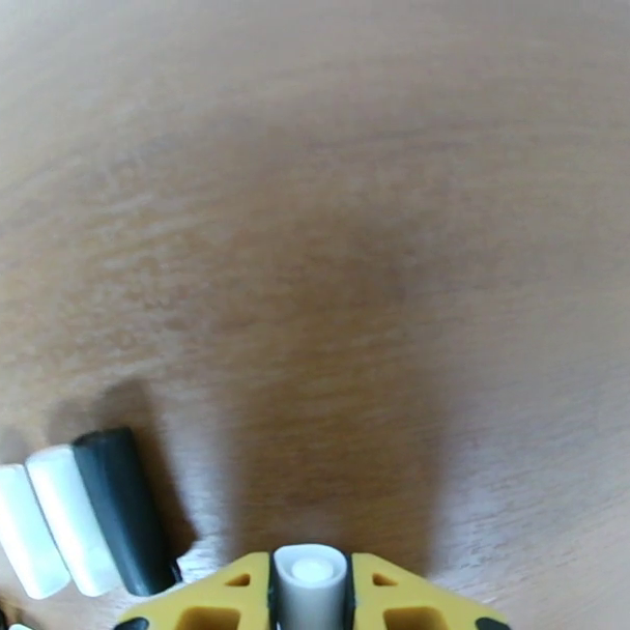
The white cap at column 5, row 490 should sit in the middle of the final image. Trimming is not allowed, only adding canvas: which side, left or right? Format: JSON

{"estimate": "left"}

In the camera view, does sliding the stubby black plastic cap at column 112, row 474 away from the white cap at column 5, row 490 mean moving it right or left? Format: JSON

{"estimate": "right"}

